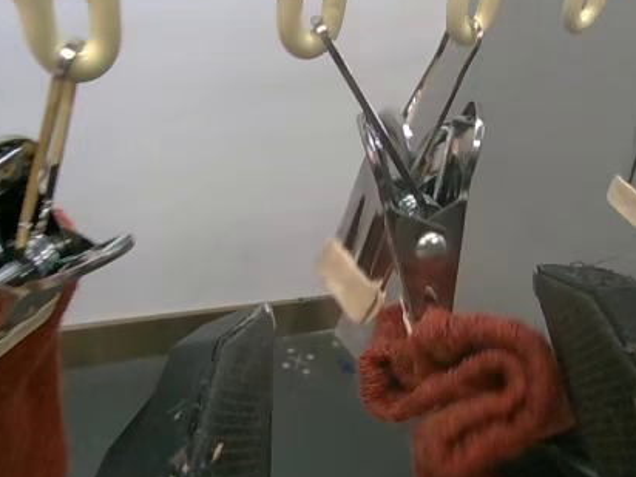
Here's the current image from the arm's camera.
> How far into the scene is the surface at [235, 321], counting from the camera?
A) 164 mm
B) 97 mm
B
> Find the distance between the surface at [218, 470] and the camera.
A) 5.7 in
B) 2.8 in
B
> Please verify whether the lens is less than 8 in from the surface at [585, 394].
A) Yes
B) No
A
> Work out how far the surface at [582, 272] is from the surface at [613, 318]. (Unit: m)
0.018 m.
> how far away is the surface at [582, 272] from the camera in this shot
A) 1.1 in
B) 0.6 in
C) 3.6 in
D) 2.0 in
C
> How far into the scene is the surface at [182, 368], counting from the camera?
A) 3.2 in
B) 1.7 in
A
